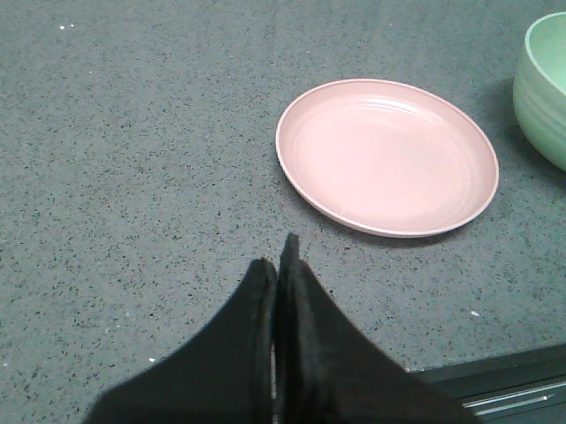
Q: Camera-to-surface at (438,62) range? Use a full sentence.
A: The camera sees the surface at (438,62) at a depth of 53 cm.
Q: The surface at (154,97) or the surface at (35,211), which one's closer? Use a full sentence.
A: Depth-wise, of the surface at (35,211) and the surface at (154,97), the nearer is the surface at (35,211).
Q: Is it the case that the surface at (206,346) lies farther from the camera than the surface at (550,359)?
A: Nope
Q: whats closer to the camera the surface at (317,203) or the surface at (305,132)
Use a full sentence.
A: Between the surface at (317,203) and the surface at (305,132), the one more in the foreground is the surface at (317,203).
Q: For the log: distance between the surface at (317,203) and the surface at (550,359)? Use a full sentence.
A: The actual distance between the surface at (317,203) and the surface at (550,359) is close to 19 cm.
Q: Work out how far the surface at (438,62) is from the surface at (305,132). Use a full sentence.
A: Between the surface at (438,62) and the surface at (305,132), the distance is 22 cm.
